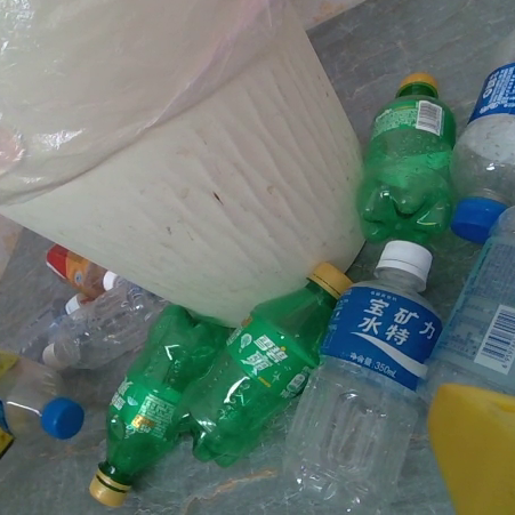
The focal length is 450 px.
Measured at the fingertips, my distance to the blue-capped bottle @ (511, 149) is 0.272 meters.
Centering the tool tip on the green bottle @ (264, 365) calls for a sideways translation of 0.039 meters right.
In camera coordinates, the green bottle @ (264, 365) has a depth of 0.293 meters.
